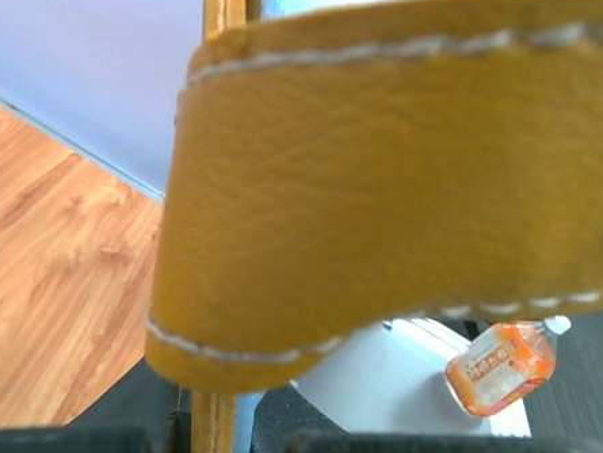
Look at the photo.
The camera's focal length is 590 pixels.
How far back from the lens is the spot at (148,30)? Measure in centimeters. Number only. 86.1
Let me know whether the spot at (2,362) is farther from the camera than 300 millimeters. yep
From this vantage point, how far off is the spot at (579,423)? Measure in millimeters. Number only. 2951
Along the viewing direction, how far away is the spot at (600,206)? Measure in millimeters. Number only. 57
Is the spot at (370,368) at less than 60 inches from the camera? yep
